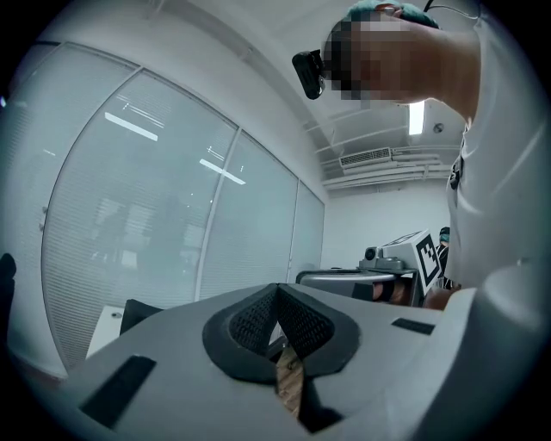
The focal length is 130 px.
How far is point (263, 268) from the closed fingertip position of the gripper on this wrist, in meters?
1.248

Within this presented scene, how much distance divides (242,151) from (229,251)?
0.918m

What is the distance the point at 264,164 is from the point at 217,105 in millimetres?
746

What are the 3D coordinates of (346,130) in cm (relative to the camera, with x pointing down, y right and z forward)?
(-165.2, 128.1, 194.7)

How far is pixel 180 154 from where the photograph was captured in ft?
2.354

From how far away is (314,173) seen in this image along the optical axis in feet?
7.428

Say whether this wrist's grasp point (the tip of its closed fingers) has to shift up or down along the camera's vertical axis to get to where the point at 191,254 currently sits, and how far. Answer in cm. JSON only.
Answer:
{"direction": "down", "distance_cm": 18.4}

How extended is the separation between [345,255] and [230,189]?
7.279ft

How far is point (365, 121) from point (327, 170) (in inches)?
51.04

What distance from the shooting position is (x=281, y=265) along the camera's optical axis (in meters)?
1.489

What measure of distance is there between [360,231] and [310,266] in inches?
46.05

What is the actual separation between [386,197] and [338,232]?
119.1 centimetres

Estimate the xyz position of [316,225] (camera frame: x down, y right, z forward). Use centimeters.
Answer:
(9.3, 69.6, 223.4)

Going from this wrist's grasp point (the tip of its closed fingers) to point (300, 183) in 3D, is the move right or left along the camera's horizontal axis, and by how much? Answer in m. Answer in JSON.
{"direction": "right", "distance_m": 0.337}

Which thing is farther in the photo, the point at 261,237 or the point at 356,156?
the point at 356,156

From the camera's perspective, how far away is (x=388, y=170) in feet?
5.707

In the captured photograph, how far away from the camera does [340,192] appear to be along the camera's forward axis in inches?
103.92

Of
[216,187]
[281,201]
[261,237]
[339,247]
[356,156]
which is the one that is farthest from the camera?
[339,247]

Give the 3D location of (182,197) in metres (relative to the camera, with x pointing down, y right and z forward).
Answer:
(-0.149, -0.627, 0.751)

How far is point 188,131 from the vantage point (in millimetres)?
741

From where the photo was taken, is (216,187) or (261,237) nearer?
(216,187)

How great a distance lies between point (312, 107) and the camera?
159.6 centimetres

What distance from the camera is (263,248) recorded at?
1278mm

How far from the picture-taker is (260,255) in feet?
4.090

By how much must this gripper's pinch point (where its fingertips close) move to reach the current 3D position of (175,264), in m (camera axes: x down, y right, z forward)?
(0.238, -0.668, 0.582)

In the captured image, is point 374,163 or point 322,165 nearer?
point 374,163

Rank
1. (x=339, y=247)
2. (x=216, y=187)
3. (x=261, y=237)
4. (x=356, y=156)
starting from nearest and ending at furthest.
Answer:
(x=216, y=187) < (x=261, y=237) < (x=356, y=156) < (x=339, y=247)
